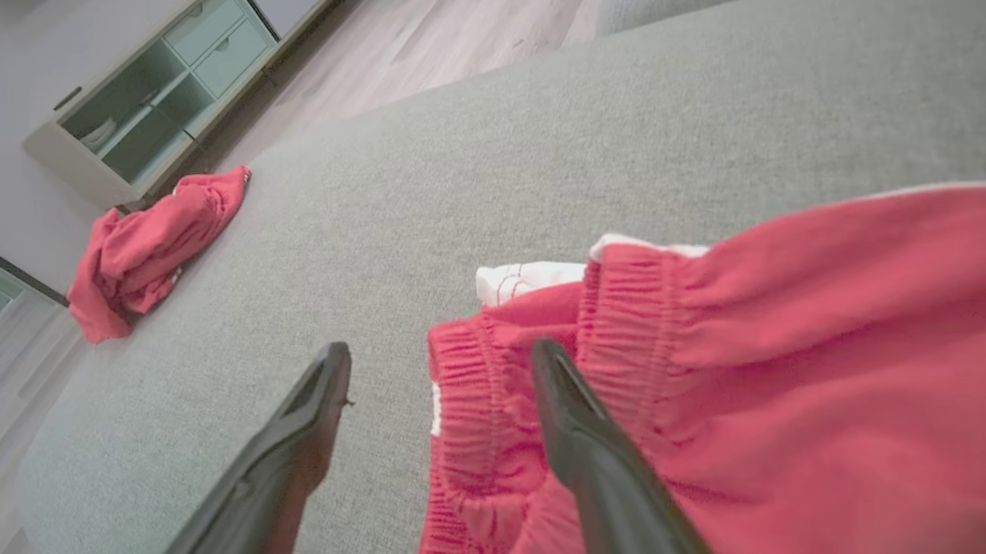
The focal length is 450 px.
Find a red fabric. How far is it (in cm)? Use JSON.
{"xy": [144, 242], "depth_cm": 38.2}
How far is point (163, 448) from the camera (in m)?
0.279
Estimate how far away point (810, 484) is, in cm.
7.9
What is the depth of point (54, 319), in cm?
184.9
